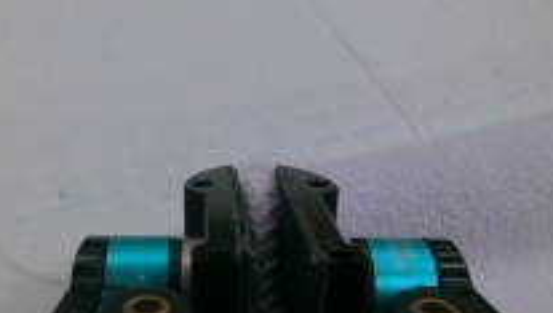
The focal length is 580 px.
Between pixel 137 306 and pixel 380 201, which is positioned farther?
pixel 380 201

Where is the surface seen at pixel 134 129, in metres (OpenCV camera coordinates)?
(-0.042, -0.008, 0.170)

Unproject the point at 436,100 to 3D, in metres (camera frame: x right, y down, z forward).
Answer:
(0.058, -0.020, 0.225)

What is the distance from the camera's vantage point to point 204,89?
0.626 feet

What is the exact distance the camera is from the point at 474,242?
17.5cm

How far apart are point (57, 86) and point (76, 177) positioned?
0.118ft

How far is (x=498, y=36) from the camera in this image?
0.888 ft

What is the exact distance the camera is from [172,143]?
6.74 inches

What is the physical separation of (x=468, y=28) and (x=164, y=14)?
0.443 ft

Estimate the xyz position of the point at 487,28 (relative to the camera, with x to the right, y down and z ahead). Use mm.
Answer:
(91, -56, 273)

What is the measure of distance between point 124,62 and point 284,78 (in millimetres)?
56

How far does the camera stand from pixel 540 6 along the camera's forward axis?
0.988 feet

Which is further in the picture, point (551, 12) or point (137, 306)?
point (551, 12)

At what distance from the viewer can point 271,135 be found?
0.18 m

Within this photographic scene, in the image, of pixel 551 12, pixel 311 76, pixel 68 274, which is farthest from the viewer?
pixel 551 12

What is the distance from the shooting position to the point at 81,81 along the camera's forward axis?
176 millimetres

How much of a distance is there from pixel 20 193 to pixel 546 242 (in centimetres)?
15.2

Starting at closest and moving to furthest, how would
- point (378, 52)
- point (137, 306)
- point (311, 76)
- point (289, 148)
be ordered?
point (137, 306), point (289, 148), point (311, 76), point (378, 52)

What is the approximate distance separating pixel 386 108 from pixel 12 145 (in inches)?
4.98

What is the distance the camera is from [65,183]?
0.15 meters

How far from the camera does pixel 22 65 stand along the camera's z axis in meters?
0.17

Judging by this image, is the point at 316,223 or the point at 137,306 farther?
the point at 316,223
